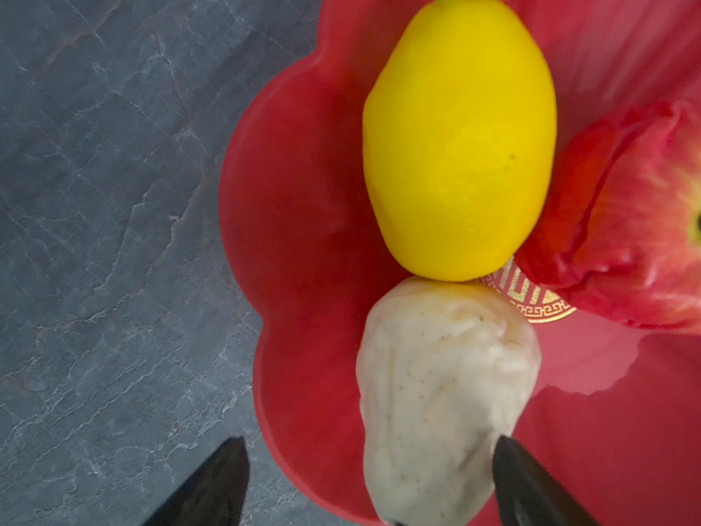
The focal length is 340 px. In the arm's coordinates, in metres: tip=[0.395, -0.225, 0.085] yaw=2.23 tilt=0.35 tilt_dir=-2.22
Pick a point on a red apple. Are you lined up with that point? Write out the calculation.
Red apple: pixel (670, 222)
Spot straight below the gripper: (370, 447)
Offset right in the image ≈ 0.077 m
Offset up in the image ≈ 0.059 m
Image right, in the arm's axes = (cos(yaw), sin(yaw)) = (cos(2.23), sin(2.23)) = (-0.612, 0.790)
Image up, in the arm's axes = (-sin(yaw), cos(yaw)) = (-0.790, -0.612)
Move = offset right * image right + offset up * image up = 0.077 * (-0.612, 0.790) + 0.059 * (-0.790, -0.612) = (-0.094, 0.025) m
Target = tip + move = (0.395, -0.225) + (-0.094, 0.025) = (0.301, -0.200) m
Distance to move = sqrt((-0.094)^2 + 0.025^2) = 0.097 m
Lined up (within 0.02 m)? 0.097 >= 0.02, so no
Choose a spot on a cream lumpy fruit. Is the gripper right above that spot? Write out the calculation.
Cream lumpy fruit: pixel (437, 397)
Spot straight below the gripper: (370, 447)
Offset right in the image ≈ 0.019 m
Offset up in the image ≈ 0.013 m
Image right, in the arm's axes = (cos(yaw), sin(yaw)) = (cos(2.23), sin(2.23)) = (-0.612, 0.790)
Image up, in the arm's axes = (-sin(yaw), cos(yaw)) = (-0.790, -0.612)
Move = offset right * image right + offset up * image up = 0.019 * (-0.612, 0.790) + 0.013 * (-0.790, -0.612) = (-0.022, 0.007) m
Target = tip + move = (0.395, -0.225) + (-0.022, 0.007) = (0.373, -0.218) m
Distance to move = sqrt((-0.022)^2 + 0.007^2) = 0.023 m
Lined up (within 0.02 m)? 0.023 >= 0.02, so no
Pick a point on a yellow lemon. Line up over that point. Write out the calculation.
Yellow lemon: pixel (458, 132)
Spot straight below the gripper: (370, 447)
Offset right in the image ≈ 0.023 m
Offset up in the image ≈ 0.082 m
Image right, in the arm's axes = (cos(yaw), sin(yaw)) = (cos(2.23), sin(2.23)) = (-0.612, 0.790)
Image up, in the arm's axes = (-sin(yaw), cos(yaw)) = (-0.790, -0.612)
Move = offset right * image right + offset up * image up = 0.023 * (-0.612, 0.790) + 0.082 * (-0.790, -0.612) = (-0.079, -0.032) m
Target = tip + move = (0.395, -0.225) + (-0.079, -0.032) = (0.316, -0.257) m
Distance to move = sqrt((-0.079)^2 + (-0.032)^2) = 0.085 m
Lined up before moving (within 0.02 m)? 0.085 >= 0.02, so no
